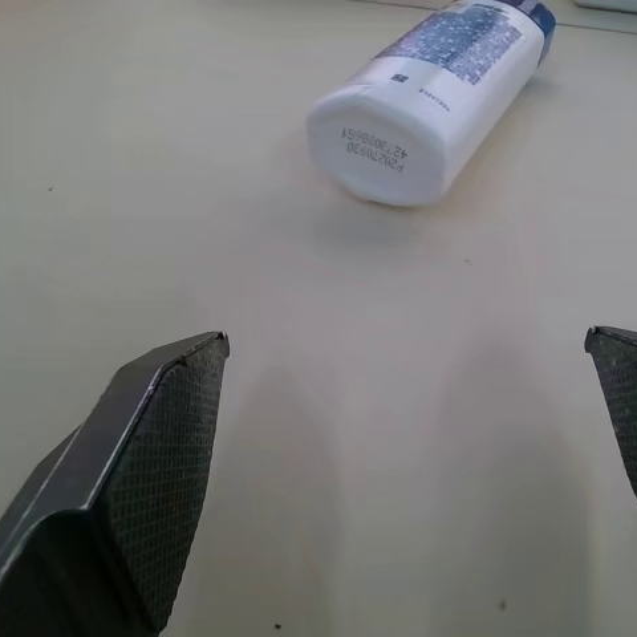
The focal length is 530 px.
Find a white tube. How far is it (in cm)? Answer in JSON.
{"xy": [397, 133], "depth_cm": 14.9}
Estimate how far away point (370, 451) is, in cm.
11.0
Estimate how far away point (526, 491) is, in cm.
10.4
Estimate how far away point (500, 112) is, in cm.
18.3
